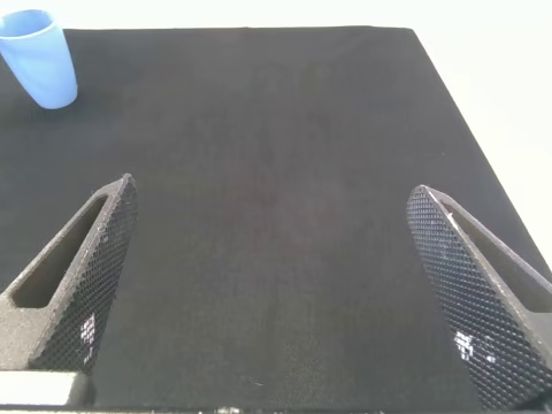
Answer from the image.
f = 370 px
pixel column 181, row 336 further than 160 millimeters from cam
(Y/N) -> Y
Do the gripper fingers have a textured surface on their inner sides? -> Yes
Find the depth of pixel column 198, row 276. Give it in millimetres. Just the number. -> 323
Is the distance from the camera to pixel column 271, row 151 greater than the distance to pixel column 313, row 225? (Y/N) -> Y
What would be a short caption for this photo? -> Robot gripper facing a blue cup on a black surface
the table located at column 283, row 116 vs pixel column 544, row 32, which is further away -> pixel column 544, row 32
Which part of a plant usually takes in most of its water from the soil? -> The roots
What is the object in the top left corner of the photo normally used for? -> Holding drinks
